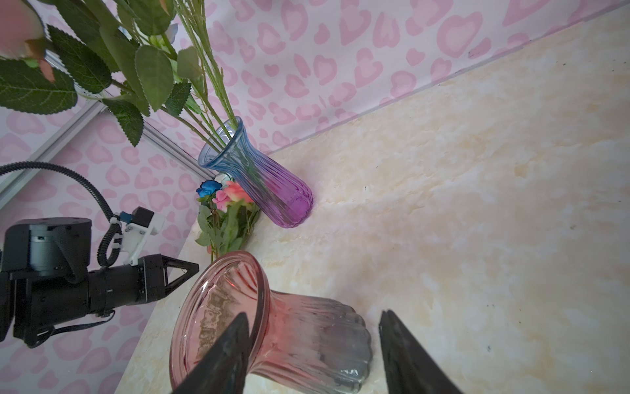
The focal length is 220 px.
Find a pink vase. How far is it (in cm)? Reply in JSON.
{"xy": [309, 335], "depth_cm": 21.1}
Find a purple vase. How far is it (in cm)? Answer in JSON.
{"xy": [283, 196], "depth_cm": 43.0}
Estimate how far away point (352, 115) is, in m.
0.583
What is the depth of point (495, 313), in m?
0.239
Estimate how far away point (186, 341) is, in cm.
18.1
